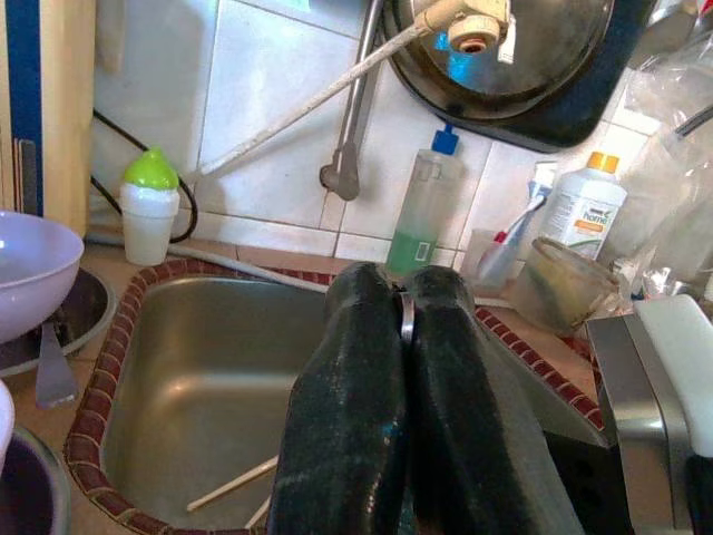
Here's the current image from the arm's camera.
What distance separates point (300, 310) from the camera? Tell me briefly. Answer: From the lens, point (300, 310) is about 536 mm away.
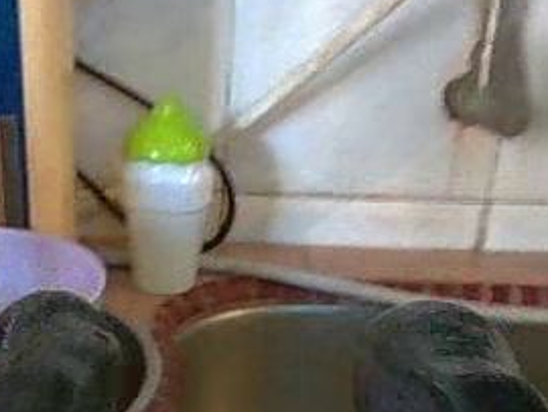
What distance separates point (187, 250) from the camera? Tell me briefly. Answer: From the lens, point (187, 250) is about 491 mm away.
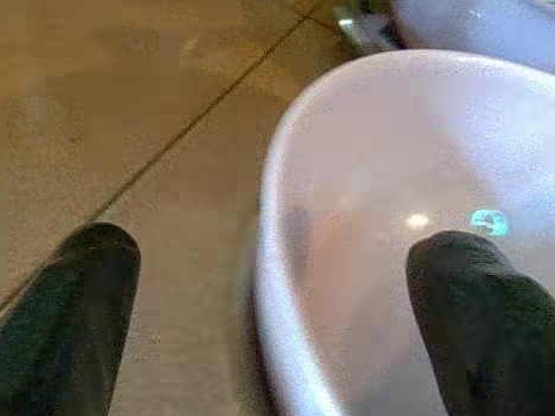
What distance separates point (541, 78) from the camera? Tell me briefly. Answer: From the lens, point (541, 78) is about 150 mm away.
